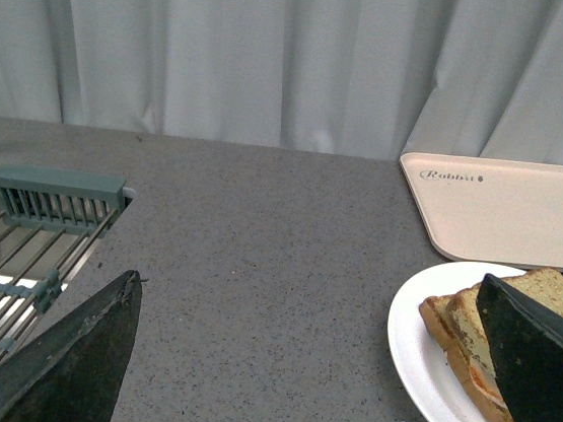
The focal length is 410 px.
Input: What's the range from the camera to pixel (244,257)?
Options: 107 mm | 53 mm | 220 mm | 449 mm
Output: 449 mm
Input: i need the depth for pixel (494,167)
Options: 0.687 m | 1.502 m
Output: 0.687 m
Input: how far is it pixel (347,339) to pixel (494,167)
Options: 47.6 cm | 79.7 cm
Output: 47.6 cm
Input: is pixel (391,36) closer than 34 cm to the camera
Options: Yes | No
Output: No
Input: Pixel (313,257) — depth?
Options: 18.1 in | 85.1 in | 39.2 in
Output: 18.1 in
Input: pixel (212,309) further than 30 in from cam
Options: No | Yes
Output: No
